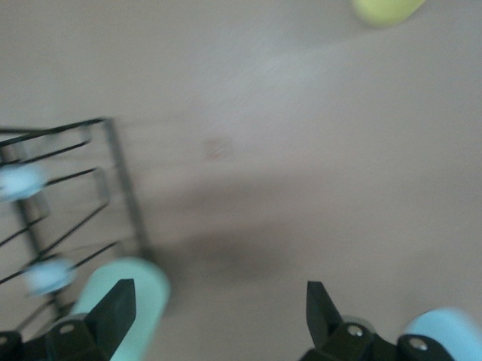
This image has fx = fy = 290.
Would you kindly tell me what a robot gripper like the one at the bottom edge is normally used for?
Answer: Grasping and moving objects
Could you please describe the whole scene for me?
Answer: A plain, pale greyish surface fills most of the slightly blurry view, with a black wire rack with light blue rounded parts on the left. A yellow-green object is partly visible at the top right. Black mechanical parts, along with a mint-coloured shape and a light blue one, appear along the bottom edge.
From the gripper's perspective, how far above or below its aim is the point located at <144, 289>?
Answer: Down 6.0 centimetres
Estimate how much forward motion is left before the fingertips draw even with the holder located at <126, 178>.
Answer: 17.9 centimetres
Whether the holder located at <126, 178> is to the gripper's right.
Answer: No
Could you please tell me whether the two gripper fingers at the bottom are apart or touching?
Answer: Apart
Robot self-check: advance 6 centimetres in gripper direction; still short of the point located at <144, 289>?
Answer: Yes
